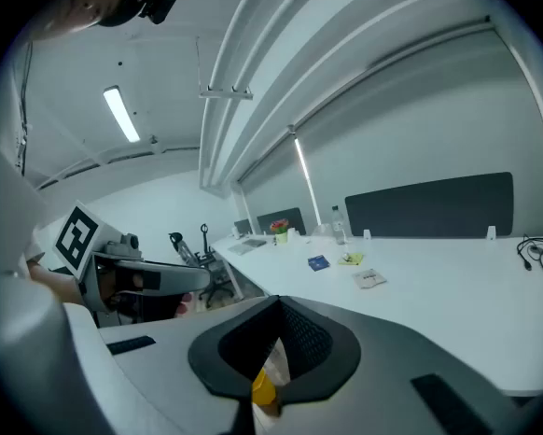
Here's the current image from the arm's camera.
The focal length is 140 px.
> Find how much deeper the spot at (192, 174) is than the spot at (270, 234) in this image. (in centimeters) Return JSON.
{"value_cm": 157.6}
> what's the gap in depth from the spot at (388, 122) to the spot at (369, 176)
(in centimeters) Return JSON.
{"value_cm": 21.7}
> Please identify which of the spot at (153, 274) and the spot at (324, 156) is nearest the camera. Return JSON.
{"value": "spot at (153, 274)"}
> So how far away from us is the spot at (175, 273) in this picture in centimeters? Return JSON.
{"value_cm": 13.1}
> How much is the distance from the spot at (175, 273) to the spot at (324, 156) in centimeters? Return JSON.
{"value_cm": 124.6}
